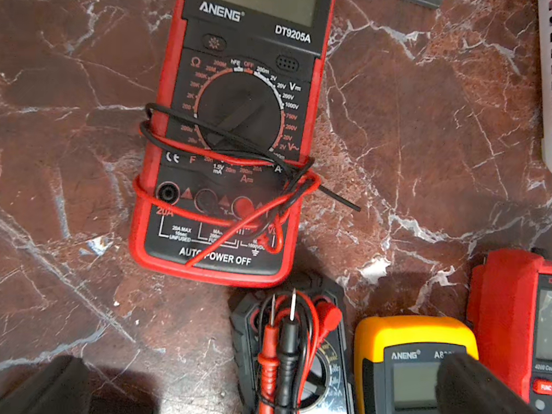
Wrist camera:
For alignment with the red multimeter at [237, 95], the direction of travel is left.
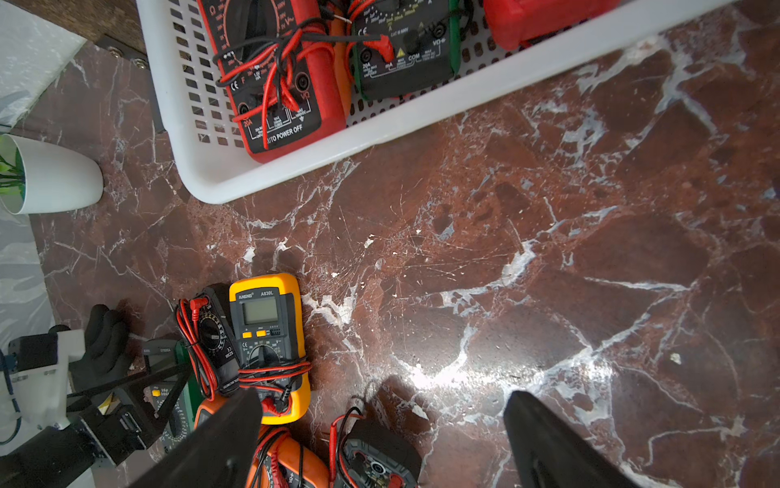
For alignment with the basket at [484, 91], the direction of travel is right.
